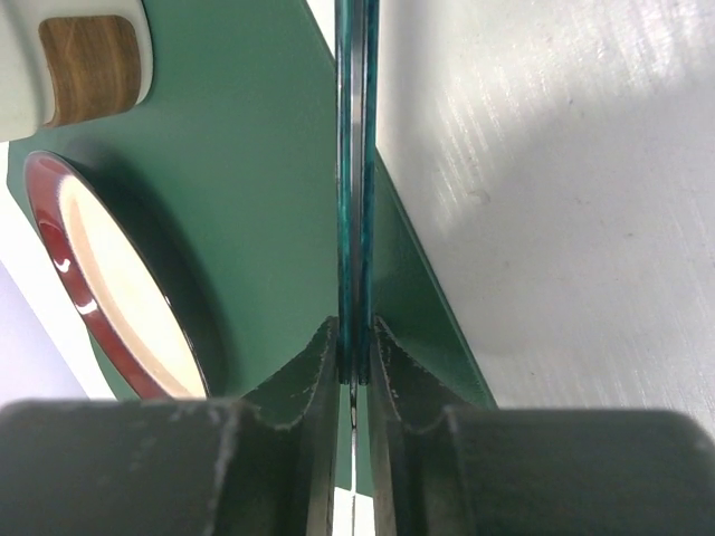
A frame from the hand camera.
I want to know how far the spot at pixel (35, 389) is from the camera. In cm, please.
76.9 centimeters

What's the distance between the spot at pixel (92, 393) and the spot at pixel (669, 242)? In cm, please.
82.1 centimeters

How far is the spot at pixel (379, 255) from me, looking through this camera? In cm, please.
13.4 centimeters

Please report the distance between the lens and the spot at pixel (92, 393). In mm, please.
706 millimeters

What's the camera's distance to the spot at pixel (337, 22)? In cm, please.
8.4 centimeters

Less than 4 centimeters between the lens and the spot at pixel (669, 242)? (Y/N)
N

